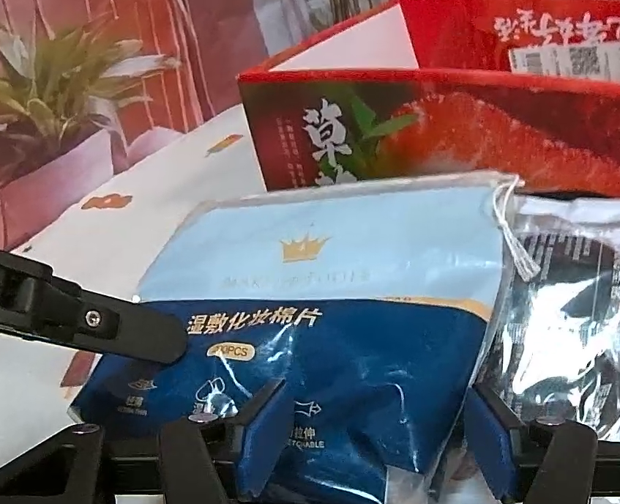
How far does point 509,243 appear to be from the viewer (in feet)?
0.653

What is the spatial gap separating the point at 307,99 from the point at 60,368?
0.237 m

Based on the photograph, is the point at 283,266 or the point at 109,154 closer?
the point at 283,266

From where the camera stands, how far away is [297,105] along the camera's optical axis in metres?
0.304

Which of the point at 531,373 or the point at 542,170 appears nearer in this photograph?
the point at 531,373

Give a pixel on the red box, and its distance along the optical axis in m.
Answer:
[550,136], 0.227 m

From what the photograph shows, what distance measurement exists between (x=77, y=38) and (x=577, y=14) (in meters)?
0.483

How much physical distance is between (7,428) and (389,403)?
283 millimetres

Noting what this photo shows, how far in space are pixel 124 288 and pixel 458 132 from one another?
10.69 inches

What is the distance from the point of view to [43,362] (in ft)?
1.145

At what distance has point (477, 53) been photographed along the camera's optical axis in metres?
0.443

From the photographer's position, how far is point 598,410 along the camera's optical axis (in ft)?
0.479

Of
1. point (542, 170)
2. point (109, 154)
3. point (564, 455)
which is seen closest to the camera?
point (564, 455)

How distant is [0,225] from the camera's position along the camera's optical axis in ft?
1.635

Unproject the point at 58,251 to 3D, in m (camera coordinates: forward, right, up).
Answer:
(0.479, -0.239, 0.002)

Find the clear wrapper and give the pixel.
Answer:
(580, 312)

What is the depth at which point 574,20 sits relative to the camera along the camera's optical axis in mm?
376

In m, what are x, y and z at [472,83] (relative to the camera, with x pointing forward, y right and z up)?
(0.235, 0.073, 0.078)

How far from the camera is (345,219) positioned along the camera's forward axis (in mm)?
223
